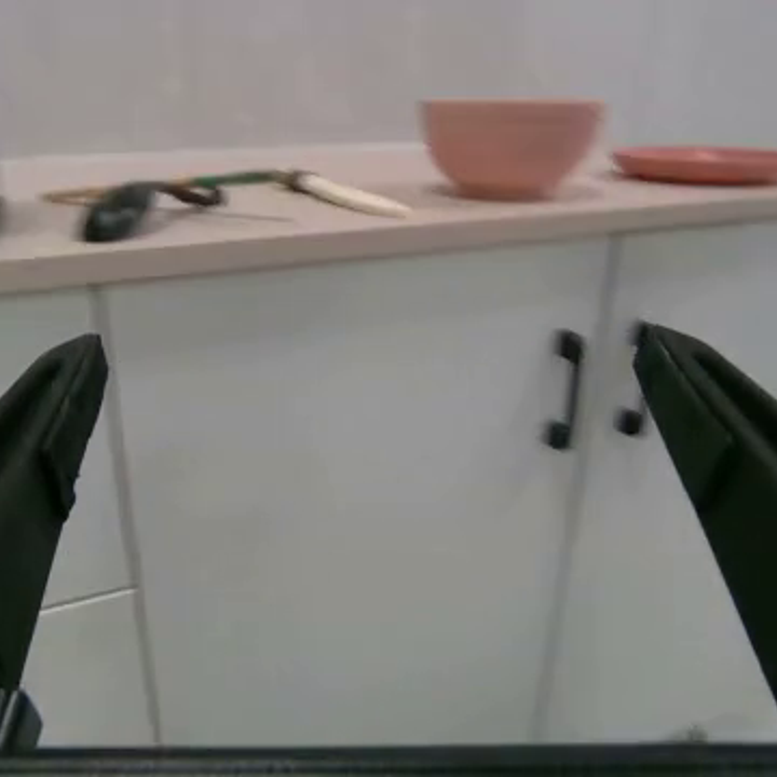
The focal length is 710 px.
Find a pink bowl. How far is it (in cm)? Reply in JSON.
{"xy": [508, 143], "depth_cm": 53.1}
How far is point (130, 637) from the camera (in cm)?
51.1
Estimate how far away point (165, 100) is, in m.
0.879
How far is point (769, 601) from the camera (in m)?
0.095
